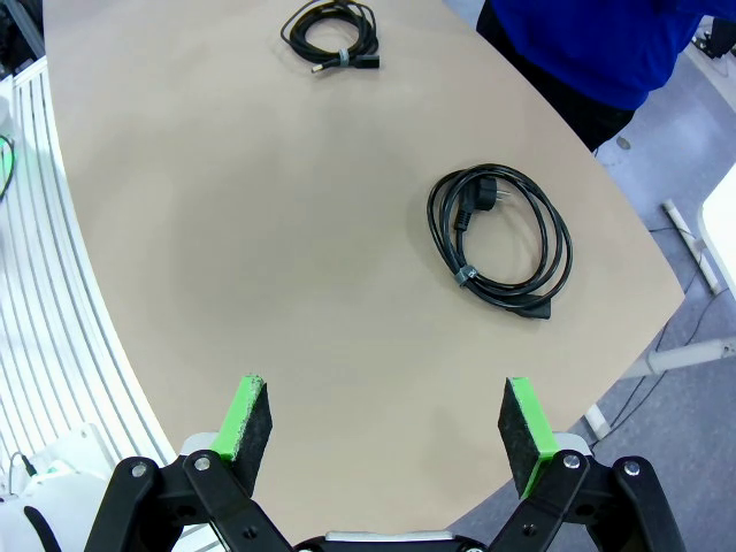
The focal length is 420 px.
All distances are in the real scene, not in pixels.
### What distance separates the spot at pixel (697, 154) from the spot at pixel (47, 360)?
approx. 2.746 metres

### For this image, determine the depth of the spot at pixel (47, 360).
approx. 0.473 metres

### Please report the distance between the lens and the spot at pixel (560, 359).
approx. 0.400 metres

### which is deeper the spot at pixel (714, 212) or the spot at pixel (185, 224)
the spot at pixel (714, 212)

